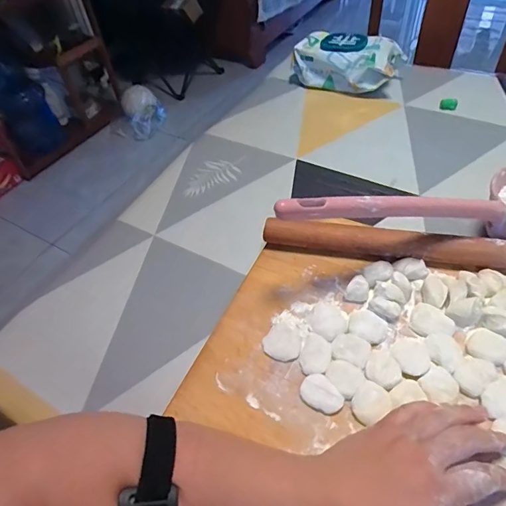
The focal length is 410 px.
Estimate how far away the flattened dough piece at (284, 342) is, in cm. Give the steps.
Edge pixels: (261, 342), (301, 342)
Real size ~ 3.9 cm
Apparent size = 301 - 261 = 40 px
Depth = focal length * real size / apparent size = 410 * 3.9 / 40 = 40.0 cm
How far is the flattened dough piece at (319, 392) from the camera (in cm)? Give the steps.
Edge pixels: (304, 378), (337, 412)
Real size ~ 4.3 cm
Apparent size = sqrt((337 - 304)**2 + (412 - 378)**2) = 47 px
Depth = focal length * real size / apparent size = 410 * 4.3 / 47 = 37.5 cm
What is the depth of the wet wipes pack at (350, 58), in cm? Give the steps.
Edge pixels: (293, 49), (406, 60)
Real size ~ 21.2 cm
Apparent size = sqrt((406 - 293)**2 + (60 - 49)**2) = 114 px
Depth = focal length * real size / apparent size = 410 * 21.2 / 114 = 76.2 cm
